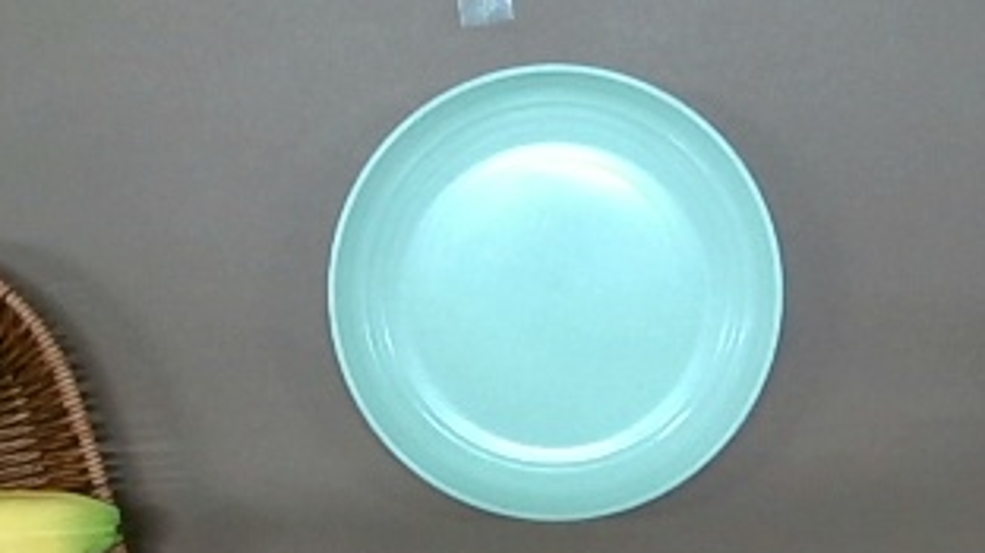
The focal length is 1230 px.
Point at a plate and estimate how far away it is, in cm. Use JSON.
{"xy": [554, 273], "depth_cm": 55.0}
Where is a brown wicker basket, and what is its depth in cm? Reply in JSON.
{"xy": [23, 431], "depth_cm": 56.2}
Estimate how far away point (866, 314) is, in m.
0.553
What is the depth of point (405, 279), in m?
0.547
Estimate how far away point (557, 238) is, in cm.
54.8
